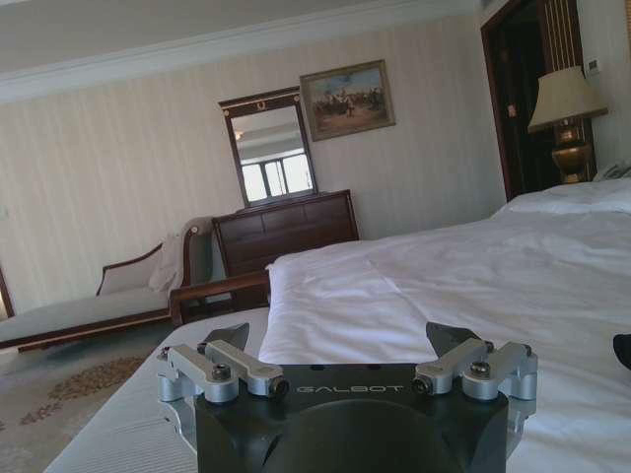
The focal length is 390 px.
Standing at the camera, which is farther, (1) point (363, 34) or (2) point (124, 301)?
(1) point (363, 34)

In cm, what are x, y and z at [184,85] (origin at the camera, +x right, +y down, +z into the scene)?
(-121.3, -142.9, 353.1)

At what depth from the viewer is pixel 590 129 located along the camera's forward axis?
256.9 cm

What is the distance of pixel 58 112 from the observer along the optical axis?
348.6cm

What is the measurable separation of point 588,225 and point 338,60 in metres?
3.06

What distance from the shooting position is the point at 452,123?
3713 mm

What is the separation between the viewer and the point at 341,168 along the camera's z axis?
3.68 metres

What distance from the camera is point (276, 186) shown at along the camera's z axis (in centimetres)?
362.0

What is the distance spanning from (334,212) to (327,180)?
56.2cm

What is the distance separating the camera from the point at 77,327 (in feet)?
9.79

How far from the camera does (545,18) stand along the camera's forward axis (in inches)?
107.56

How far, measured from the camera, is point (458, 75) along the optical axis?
367.8cm

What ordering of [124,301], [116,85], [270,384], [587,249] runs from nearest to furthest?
[270,384] → [587,249] → [124,301] → [116,85]

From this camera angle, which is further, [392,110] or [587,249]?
[392,110]

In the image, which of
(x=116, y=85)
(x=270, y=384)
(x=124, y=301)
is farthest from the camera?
(x=116, y=85)

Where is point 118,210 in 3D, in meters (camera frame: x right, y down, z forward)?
(-1.844, -0.290, 3.586)

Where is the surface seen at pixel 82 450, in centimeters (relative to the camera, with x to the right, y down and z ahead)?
(-49.0, 43.6, 80.1)

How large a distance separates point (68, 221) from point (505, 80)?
166.85 inches

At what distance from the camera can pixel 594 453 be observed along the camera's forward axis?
297 millimetres

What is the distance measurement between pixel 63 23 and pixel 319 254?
2897 millimetres

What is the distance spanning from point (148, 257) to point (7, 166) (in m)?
1.54

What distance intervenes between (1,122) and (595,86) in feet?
15.49
